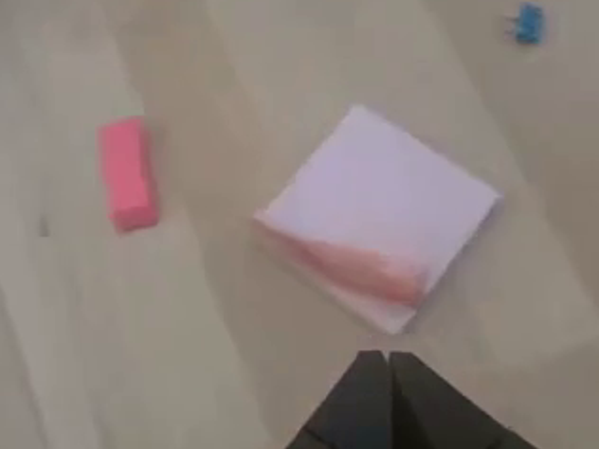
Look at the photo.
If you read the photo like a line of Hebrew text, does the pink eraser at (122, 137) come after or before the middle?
after
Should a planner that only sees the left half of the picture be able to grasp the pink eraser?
yes
